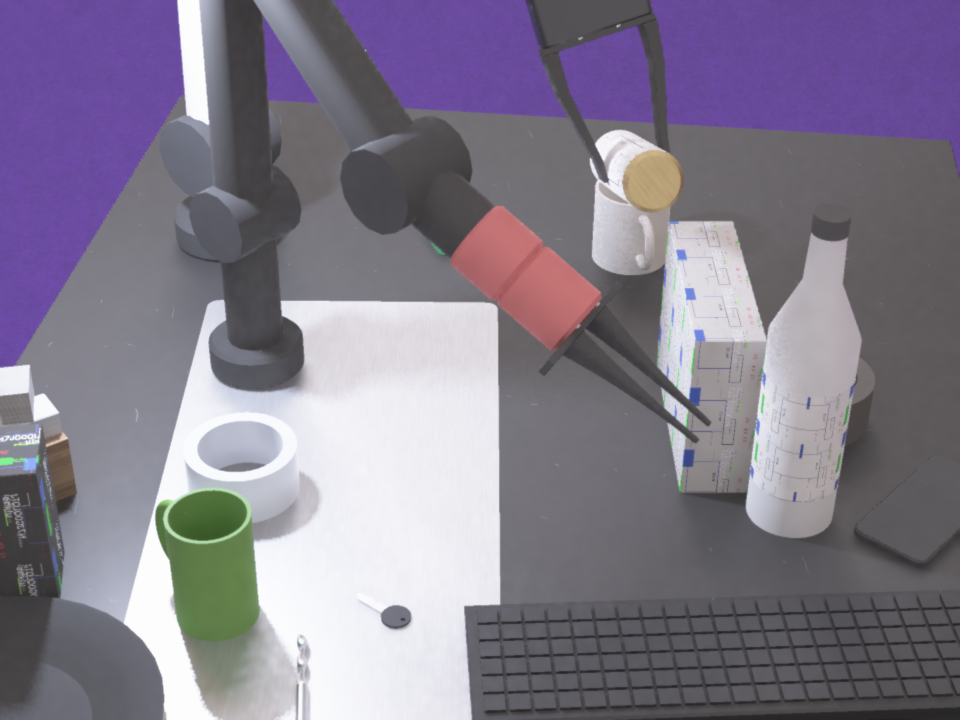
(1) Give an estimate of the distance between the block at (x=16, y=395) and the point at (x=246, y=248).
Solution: Roughly 0.8 ft.
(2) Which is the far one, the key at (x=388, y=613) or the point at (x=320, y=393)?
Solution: The point at (x=320, y=393).
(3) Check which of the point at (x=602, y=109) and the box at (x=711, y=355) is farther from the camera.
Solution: The farther one is the point at (x=602, y=109).
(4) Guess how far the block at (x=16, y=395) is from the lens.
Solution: 4.6 ft.
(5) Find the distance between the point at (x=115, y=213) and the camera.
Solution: Close to 6.2 ft.
